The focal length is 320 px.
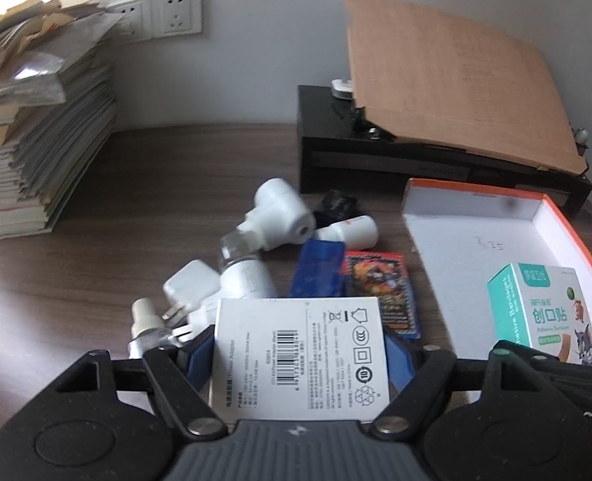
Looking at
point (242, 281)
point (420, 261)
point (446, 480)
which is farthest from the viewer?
point (420, 261)

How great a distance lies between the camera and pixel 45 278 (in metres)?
0.27

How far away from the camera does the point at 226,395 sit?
0.11m

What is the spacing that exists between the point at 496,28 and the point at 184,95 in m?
0.56

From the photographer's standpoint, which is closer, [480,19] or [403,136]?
[403,136]

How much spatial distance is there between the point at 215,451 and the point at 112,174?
0.46m

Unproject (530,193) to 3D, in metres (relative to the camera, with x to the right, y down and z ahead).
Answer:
(0.314, -0.069, 0.339)

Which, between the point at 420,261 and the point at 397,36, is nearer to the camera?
the point at 420,261

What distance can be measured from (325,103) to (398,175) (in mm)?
140

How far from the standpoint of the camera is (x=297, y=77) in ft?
1.55

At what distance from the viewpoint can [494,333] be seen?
24.5cm

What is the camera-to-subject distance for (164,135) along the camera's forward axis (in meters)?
0.48

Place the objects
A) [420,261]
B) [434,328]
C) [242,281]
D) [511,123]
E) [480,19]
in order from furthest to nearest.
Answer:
[480,19] → [511,123] → [420,261] → [434,328] → [242,281]

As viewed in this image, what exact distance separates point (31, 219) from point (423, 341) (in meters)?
0.46

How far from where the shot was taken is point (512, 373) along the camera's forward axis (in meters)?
0.07

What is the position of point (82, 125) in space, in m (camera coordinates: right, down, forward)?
(-0.314, -0.175, 0.371)

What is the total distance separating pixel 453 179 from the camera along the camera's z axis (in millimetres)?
427

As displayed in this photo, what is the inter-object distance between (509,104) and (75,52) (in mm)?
571

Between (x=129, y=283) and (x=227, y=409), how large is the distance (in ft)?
0.69

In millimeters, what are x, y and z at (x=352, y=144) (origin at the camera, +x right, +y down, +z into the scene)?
(60, -104, 328)

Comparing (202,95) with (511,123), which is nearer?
(511,123)

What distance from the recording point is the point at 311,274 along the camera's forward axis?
21.5 cm

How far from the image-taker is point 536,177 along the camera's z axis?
36.9cm
